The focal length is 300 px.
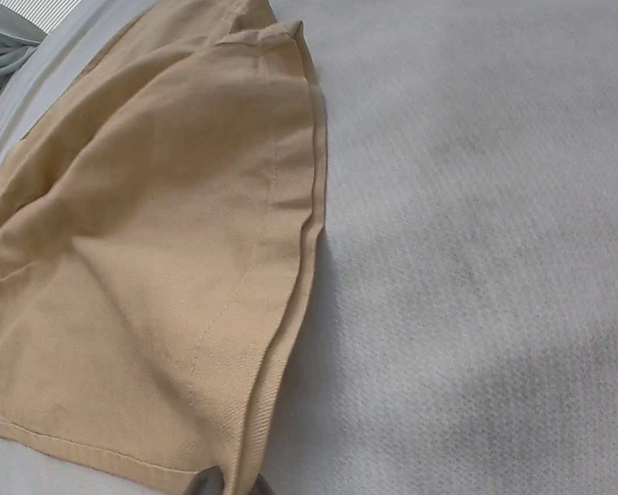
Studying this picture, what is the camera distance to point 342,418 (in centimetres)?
9.1

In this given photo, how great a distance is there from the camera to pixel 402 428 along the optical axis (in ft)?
0.28

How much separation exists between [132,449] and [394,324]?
124 millimetres

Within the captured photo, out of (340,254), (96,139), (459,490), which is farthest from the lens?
(96,139)

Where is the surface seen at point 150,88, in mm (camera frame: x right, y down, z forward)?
(-79, -91, 142)

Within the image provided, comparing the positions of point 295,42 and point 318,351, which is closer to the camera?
point 318,351

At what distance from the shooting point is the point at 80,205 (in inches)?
5.82

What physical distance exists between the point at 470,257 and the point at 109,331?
0.16 metres

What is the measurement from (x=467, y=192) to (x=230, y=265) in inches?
3.63

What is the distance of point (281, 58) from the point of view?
146 mm

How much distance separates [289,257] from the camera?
11.0 cm

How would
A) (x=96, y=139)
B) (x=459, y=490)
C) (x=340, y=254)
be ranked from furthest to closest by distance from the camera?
1. (x=96, y=139)
2. (x=340, y=254)
3. (x=459, y=490)

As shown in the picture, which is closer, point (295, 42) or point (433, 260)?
point (433, 260)

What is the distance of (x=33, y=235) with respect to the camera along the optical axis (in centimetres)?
16.2

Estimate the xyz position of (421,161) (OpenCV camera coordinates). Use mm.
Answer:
(44, -33, 117)

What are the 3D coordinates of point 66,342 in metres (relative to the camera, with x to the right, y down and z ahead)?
(-0.144, 0.052, 0.134)

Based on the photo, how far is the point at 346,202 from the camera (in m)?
0.12

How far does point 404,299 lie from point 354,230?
3.1cm

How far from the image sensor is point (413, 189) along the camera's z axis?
0.11m

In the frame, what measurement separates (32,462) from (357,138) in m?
0.29

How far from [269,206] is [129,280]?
71 millimetres

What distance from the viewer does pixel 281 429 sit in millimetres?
94
